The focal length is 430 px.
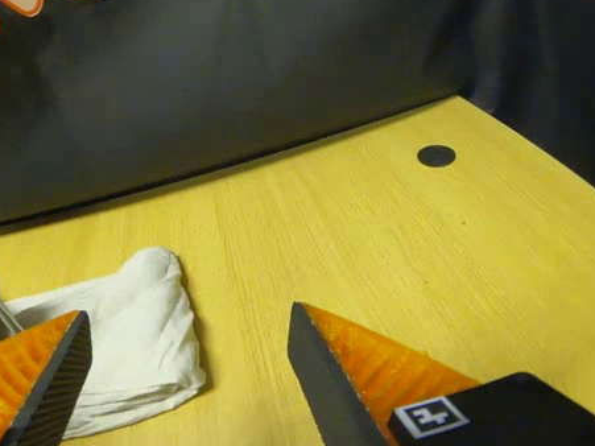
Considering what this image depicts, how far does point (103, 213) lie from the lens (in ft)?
1.990

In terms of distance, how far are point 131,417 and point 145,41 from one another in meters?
0.482

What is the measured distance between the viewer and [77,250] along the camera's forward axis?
0.543 m

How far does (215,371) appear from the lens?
37.8 centimetres

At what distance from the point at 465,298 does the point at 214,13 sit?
468 millimetres

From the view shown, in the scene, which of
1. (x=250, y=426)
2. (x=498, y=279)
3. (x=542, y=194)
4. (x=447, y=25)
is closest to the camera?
(x=250, y=426)

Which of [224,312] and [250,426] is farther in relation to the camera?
[224,312]

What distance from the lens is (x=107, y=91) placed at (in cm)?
48.4

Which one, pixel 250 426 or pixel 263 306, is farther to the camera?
pixel 263 306

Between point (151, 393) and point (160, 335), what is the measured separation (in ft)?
0.254

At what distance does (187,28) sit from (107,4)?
10.8cm

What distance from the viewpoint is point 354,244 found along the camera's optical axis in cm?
48.6

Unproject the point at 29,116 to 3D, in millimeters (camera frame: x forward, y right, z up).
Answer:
(464, -348, 150)

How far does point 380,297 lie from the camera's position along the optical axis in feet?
1.382

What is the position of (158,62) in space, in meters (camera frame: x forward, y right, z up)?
(0.483, -0.169, 0.228)

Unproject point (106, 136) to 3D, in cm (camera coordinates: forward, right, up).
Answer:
(52.4, -25.6, 12.9)

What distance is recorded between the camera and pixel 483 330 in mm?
363

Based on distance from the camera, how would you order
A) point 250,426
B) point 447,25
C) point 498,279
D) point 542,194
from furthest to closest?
point 447,25
point 542,194
point 498,279
point 250,426

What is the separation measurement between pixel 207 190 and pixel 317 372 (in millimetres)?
519

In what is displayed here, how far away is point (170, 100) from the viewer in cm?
52.0

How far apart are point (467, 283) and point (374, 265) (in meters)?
0.105

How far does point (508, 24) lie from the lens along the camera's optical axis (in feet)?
2.027
